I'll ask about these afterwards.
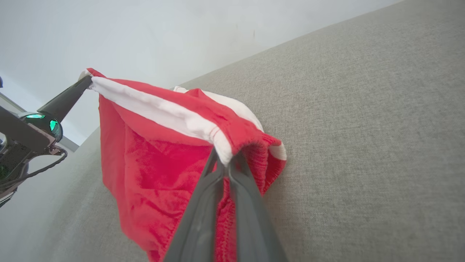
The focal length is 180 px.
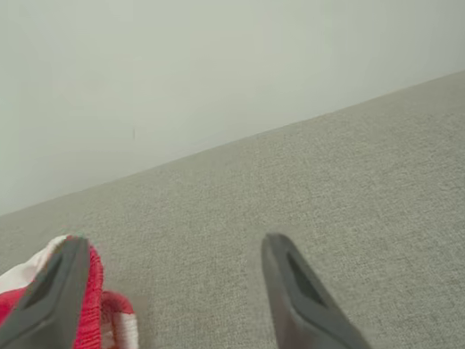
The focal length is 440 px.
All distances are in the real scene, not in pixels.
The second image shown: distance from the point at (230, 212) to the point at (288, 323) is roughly 226 mm
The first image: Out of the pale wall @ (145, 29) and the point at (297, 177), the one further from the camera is the pale wall @ (145, 29).
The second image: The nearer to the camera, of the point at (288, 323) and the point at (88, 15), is the point at (288, 323).
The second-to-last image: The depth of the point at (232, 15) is 456 mm.
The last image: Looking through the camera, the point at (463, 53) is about 587 mm away.
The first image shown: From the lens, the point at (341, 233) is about 101 mm away.
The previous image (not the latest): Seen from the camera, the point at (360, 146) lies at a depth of 124 mm.
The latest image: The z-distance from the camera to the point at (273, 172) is 350 mm.
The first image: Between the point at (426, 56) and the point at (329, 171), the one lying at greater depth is the point at (426, 56).
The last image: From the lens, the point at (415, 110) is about 384 mm away.
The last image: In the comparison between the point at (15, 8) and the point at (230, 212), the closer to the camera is the point at (230, 212).
